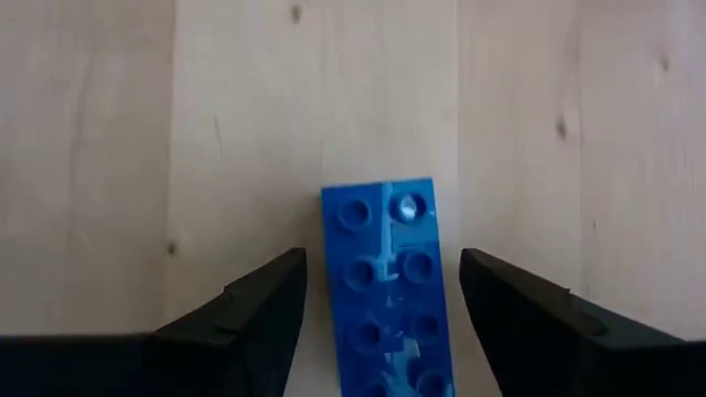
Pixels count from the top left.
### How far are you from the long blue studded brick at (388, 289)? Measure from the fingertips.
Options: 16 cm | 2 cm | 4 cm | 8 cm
2 cm

